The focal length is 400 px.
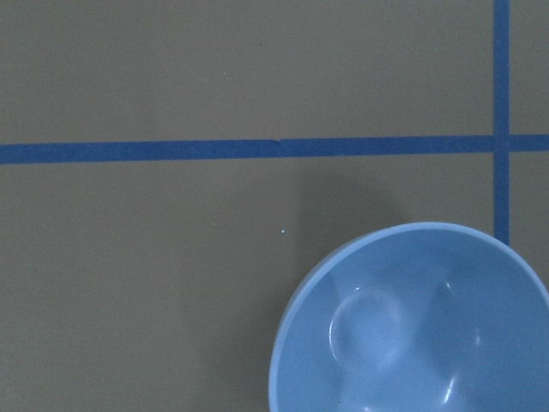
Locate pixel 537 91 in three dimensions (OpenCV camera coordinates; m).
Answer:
(0.157, -0.069, 0.236)

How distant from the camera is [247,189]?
21.7 cm

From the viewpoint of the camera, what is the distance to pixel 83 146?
0.20 m

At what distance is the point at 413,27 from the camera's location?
0.22 metres

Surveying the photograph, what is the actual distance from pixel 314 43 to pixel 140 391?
0.694ft

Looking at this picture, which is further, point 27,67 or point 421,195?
point 421,195

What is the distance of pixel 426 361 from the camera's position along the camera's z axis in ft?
0.71

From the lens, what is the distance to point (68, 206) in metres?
0.20

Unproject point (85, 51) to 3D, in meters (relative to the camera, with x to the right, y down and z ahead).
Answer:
(-0.096, -0.080, 0.202)

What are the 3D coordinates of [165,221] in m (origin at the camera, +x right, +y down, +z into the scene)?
(-0.058, 0.008, 0.212)

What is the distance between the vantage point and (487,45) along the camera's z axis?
0.23 m

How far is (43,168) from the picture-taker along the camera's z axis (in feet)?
0.67

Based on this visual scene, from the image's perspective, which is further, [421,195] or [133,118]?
[421,195]

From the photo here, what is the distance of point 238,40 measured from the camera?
21.2 cm

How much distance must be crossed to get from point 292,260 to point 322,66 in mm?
108

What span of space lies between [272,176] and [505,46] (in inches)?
6.19

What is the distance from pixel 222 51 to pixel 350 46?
0.07 metres

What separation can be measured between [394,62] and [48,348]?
0.24 meters

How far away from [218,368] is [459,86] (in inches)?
8.29

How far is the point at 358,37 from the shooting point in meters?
0.22
